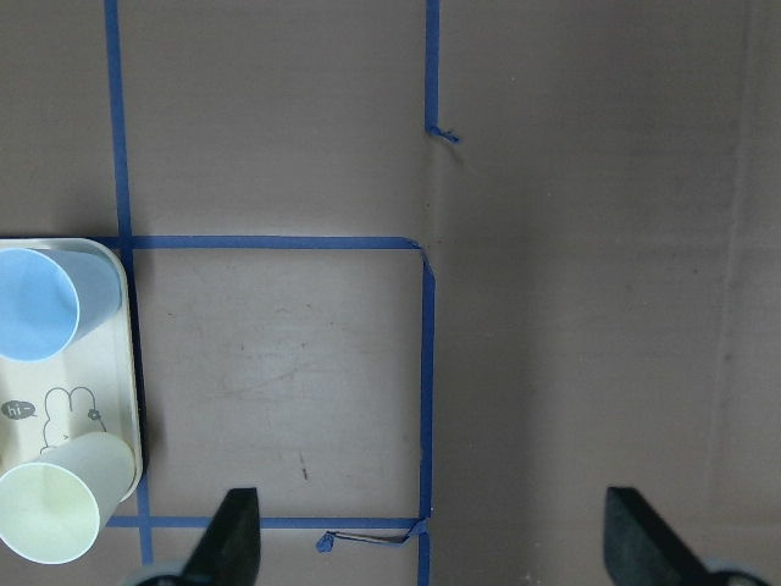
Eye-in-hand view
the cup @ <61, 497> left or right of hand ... Left.
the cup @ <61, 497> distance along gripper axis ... 27.7cm.
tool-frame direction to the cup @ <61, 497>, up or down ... Down.
